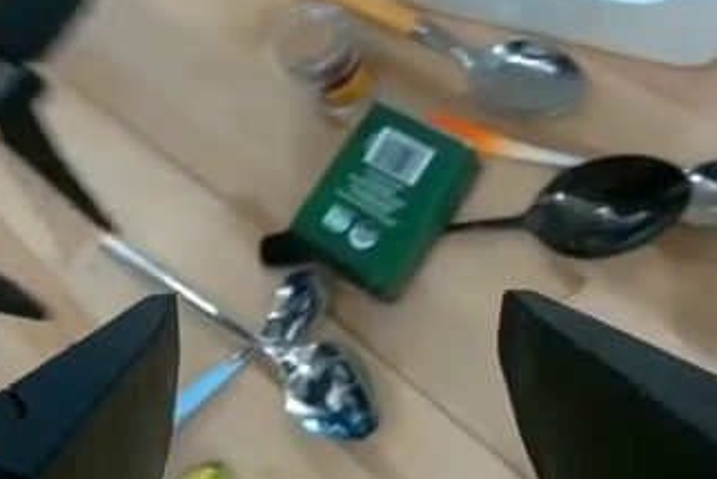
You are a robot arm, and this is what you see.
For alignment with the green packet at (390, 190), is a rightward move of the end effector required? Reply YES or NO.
YES

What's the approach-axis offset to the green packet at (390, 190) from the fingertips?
0.223 m.

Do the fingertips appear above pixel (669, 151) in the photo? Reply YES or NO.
NO.

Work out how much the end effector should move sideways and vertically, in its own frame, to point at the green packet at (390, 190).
0.037 m to the right, 0.054 m down.

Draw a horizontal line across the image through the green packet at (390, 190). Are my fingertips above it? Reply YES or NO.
NO.

